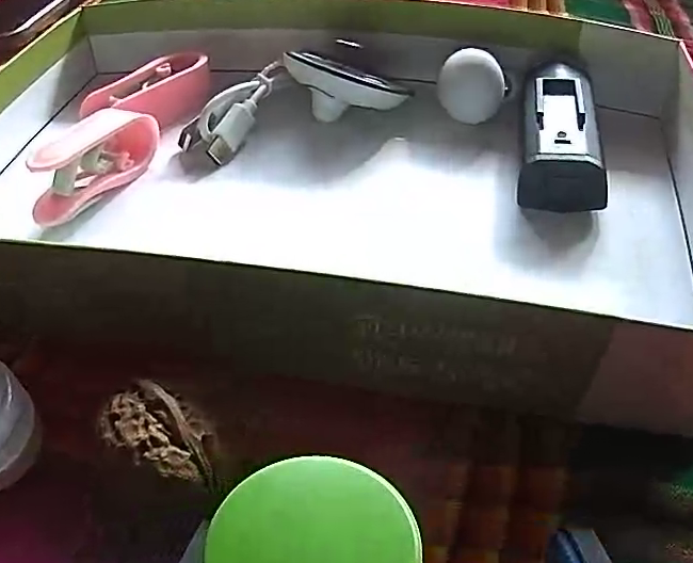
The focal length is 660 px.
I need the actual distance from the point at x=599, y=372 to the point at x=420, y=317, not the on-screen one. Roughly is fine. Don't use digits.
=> four centimetres
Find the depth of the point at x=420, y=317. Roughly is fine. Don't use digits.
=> twelve centimetres
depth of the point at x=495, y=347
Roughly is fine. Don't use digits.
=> thirteen centimetres
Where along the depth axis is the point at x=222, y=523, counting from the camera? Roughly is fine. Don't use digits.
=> nine centimetres
